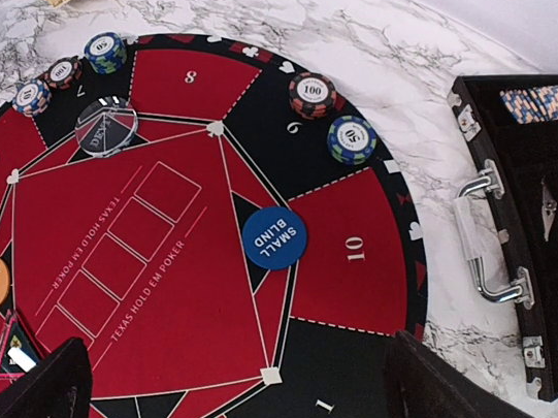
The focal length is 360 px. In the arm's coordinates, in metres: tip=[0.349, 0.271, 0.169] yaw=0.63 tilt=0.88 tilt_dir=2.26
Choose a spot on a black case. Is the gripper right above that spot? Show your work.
Black case: at (528, 152)
Spot straight below the gripper: (252, 343)
Offset right in the image ≈ 0.268 m
Offset up in the image ≈ 0.135 m
Image right, in the arm's axes = (cos(yaw), sin(yaw)) = (cos(0.63), sin(0.63)) = (0.808, 0.589)
Image up, in the arm's axes = (-sin(yaw), cos(yaw)) = (-0.589, 0.808)
Move = offset right × image right + offset up × image up = 0.268 × (0.808, 0.589) + 0.135 × (-0.589, 0.808) = (0.137, 0.267) m
New position = tip + move = (0.349, 0.271) + (0.137, 0.267) = (0.486, 0.538) m
Length of the move = √(0.137² + 0.267²) = 0.300 m
Lined up (within 0.02 m)? 0.300 ≥ 0.02, so no
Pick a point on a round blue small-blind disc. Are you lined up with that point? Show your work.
Round blue small-blind disc: at (274, 231)
Spot straight below the gripper: (252, 343)
Offset right in the image ≈ 0.019 m
Offset up in the image ≈ 0.082 m
Image right, in the arm's axes = (cos(yaw), sin(yaw)) = (cos(0.63), sin(0.63)) = (0.808, 0.589)
Image up, in the arm's axes = (-sin(yaw), cos(yaw)) = (-0.589, 0.808)
Move = offset right × image right + offset up × image up = 0.019 × (0.808, 0.589) + 0.082 × (-0.589, 0.808) = (-0.033, 0.077) m
New position = tip + move = (0.349, 0.271) + (-0.033, 0.077) = (0.316, 0.348) m
Length of the move = √((-0.033)² + 0.077²) = 0.084 m
Lined up (within 0.02 m)? 0.084 ≥ 0.02, so no
